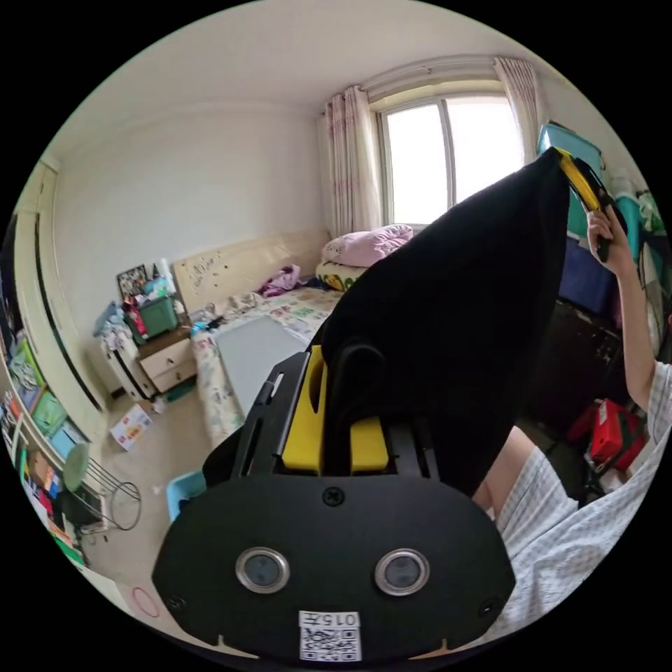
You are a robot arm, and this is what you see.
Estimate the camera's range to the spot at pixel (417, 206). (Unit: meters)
About 1.606 m.
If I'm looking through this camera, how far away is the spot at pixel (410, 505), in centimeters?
About 4.2 cm.
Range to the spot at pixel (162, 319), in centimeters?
About 127.6 cm.
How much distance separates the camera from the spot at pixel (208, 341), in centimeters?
About 119.9 cm.
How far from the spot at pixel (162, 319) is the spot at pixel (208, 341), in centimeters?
About 63.7 cm.
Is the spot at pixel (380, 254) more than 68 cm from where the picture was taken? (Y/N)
Y.
